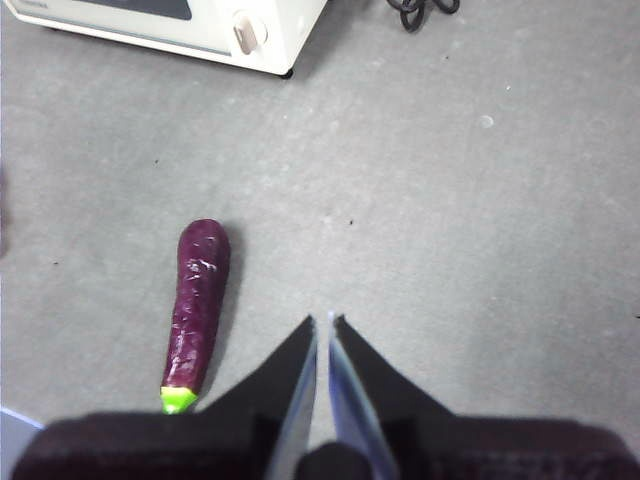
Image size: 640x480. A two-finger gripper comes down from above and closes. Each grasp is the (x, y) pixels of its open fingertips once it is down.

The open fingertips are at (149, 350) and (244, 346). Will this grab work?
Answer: Yes

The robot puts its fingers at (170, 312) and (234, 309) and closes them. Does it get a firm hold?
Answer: Yes

